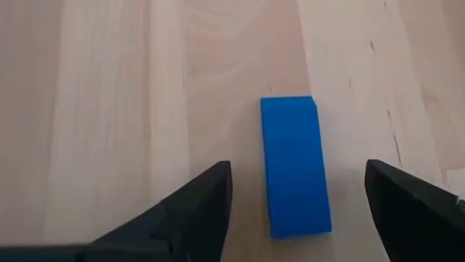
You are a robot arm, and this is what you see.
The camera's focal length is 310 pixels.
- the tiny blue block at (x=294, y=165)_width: 2.2 centimeters.
